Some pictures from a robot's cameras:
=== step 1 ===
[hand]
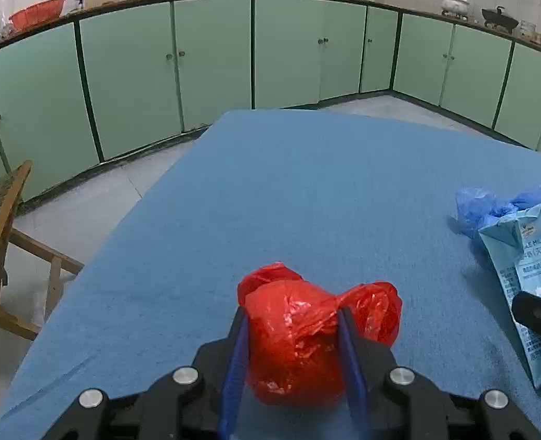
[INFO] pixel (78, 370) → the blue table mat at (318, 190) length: 0.24 metres
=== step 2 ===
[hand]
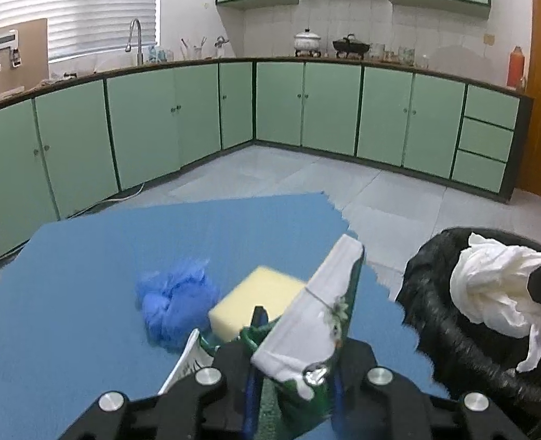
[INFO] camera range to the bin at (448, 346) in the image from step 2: 0.24 metres
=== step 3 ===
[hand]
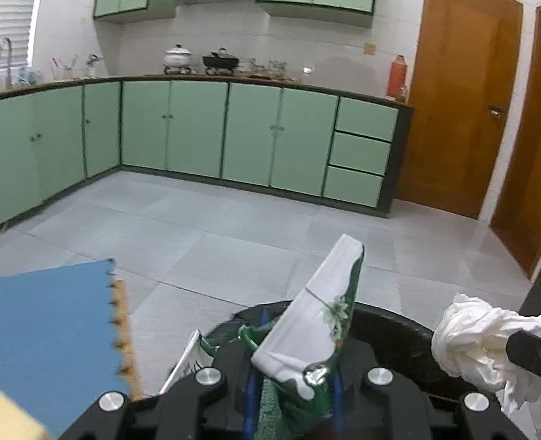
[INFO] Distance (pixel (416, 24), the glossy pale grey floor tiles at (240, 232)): 2.06 metres
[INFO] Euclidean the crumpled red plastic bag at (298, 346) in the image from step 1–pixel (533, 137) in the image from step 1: 2.34 metres
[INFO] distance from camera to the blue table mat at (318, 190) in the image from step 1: 0.28 metres
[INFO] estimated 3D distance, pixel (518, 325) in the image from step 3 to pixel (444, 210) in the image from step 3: 2.67 metres
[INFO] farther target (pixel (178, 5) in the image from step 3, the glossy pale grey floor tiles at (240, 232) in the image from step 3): pixel (178, 5) in the image from step 3
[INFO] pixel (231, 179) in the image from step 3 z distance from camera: 2.25 metres
